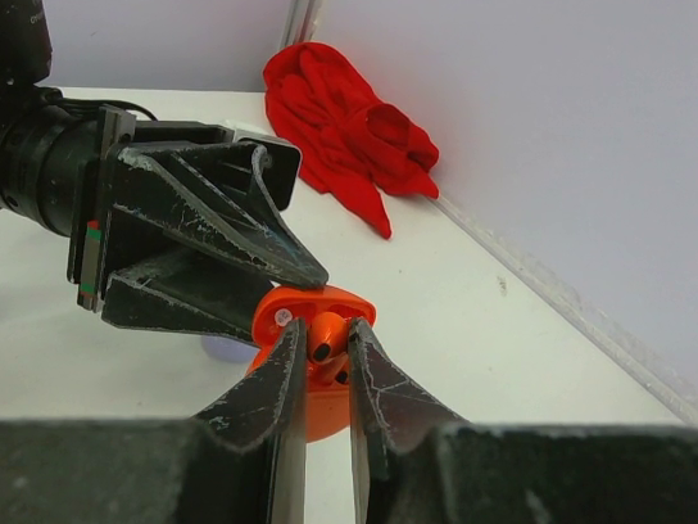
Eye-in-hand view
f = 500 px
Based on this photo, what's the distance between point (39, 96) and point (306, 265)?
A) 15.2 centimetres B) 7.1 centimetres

A)

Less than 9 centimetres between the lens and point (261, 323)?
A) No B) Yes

A)

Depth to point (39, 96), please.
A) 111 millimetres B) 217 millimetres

B)

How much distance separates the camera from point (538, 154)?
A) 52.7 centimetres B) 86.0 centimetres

A)

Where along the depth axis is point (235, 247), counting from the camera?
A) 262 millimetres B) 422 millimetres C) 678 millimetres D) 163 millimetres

D)

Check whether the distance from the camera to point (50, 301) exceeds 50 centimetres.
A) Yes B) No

B)

